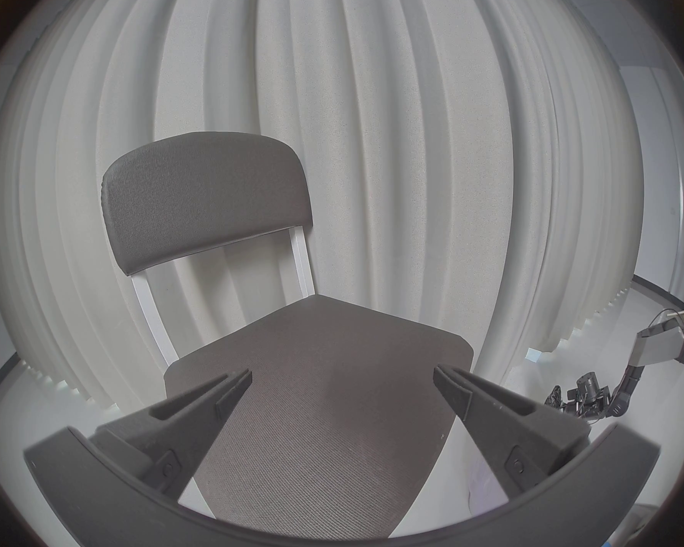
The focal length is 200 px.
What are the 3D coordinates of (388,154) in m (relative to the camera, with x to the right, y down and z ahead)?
(0.085, -0.216, 0.323)

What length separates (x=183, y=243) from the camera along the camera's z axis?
26.2cm

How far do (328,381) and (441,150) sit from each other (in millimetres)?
457

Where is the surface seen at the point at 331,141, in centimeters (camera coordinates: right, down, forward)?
(-2.0, -25.1, 33.4)

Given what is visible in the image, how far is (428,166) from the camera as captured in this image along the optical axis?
0.290 meters

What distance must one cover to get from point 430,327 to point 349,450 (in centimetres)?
23.9

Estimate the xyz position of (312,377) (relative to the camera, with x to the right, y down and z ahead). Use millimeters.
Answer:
(-39, 139, 246)

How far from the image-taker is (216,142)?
0.884 feet

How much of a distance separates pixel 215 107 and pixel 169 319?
0.477 m

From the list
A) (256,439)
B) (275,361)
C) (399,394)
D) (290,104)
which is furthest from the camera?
(290,104)

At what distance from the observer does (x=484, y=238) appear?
38.0 centimetres

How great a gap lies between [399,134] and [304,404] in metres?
0.431

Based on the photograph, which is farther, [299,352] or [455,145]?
[455,145]

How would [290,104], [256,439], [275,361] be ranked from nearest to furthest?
[256,439] → [275,361] → [290,104]

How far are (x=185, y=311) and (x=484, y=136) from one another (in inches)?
30.81

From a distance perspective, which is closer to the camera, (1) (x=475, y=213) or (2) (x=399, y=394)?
(2) (x=399, y=394)

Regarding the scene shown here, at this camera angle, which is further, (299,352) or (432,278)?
(432,278)

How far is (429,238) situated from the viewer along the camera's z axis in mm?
355

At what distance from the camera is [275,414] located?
7.63 inches

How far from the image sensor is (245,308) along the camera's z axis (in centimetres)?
42.7

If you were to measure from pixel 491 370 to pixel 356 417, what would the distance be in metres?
0.590

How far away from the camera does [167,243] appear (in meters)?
0.243

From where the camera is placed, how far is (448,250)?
1.424ft
